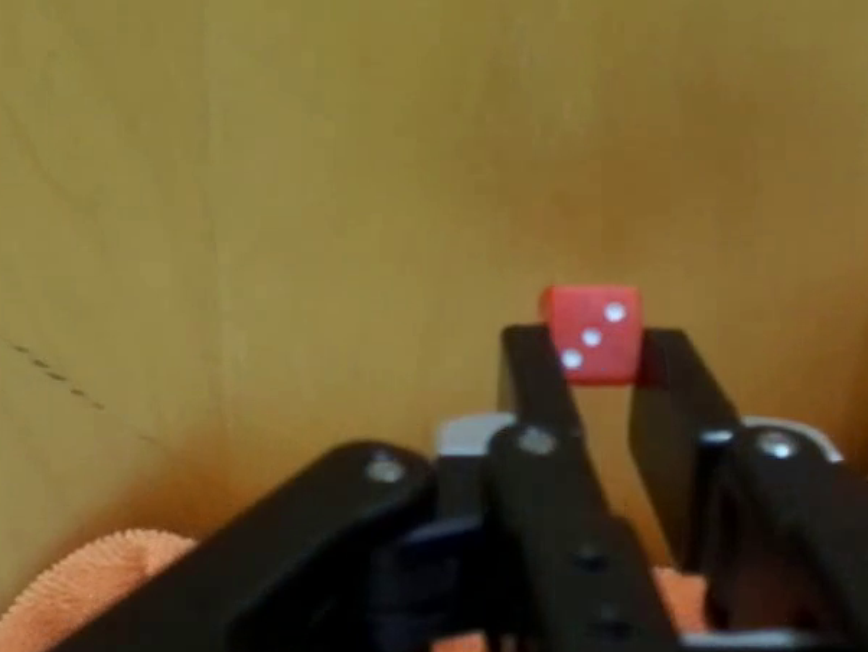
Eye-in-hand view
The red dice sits 17 centimeters from the camera.
